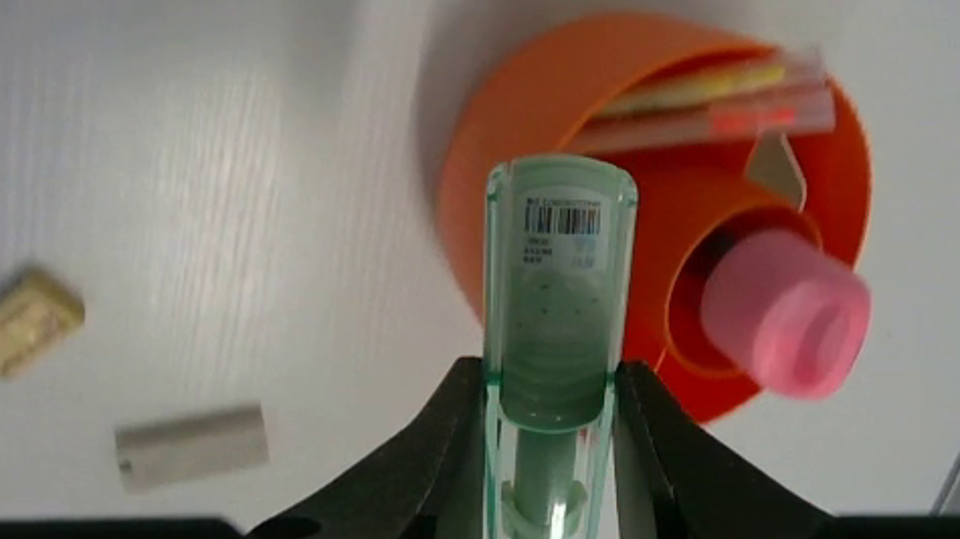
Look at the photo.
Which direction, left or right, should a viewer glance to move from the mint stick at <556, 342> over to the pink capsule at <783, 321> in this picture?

right

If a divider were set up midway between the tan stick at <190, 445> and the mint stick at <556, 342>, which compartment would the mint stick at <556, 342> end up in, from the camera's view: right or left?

right

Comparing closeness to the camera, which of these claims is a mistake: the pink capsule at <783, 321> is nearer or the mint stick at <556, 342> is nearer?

the pink capsule is nearer

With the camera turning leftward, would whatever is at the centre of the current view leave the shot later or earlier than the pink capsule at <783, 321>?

later

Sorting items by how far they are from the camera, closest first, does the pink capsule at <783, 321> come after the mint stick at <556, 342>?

yes

